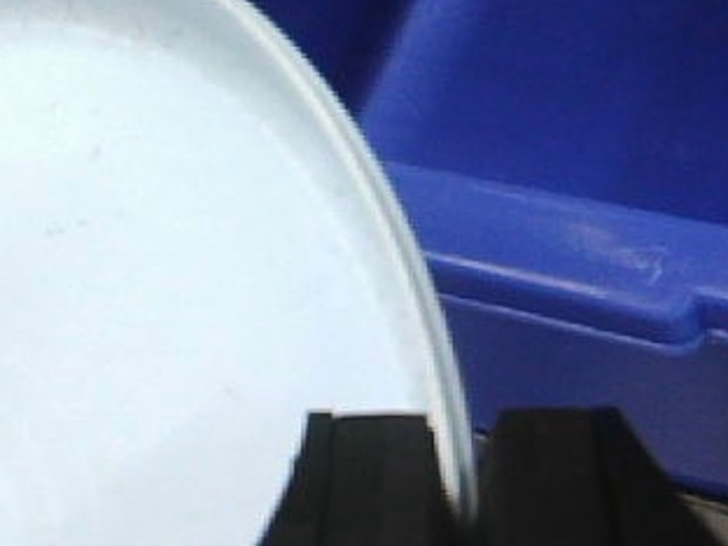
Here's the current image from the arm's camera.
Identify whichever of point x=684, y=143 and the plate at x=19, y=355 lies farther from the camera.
point x=684, y=143

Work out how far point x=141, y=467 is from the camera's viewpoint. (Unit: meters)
0.154 meters

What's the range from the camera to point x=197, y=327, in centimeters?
15.2 centimeters

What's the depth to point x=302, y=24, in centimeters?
48.7 centimeters

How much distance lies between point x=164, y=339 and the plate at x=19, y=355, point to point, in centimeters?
2.4 centimeters

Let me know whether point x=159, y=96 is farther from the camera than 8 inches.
no

